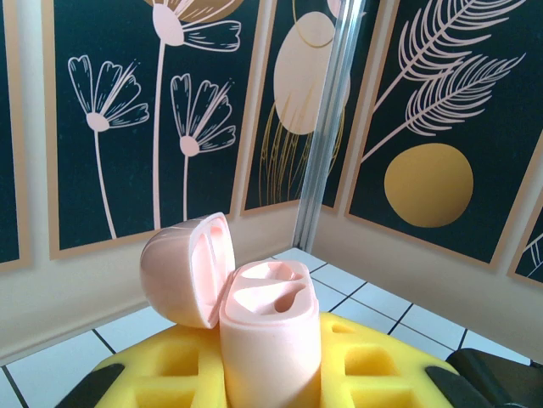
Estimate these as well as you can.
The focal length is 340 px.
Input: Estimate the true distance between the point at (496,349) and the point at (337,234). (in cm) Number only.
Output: 39.6
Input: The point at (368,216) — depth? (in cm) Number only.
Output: 79.3
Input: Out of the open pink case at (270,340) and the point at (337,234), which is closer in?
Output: open pink case at (270,340)
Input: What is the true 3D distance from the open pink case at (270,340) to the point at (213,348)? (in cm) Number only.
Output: 1.6
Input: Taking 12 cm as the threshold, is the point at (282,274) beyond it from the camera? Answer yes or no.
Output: no
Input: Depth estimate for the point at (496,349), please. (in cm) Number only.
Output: 57.2
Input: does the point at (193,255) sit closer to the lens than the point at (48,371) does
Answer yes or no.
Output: yes
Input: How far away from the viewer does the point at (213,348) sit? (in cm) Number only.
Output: 6.9
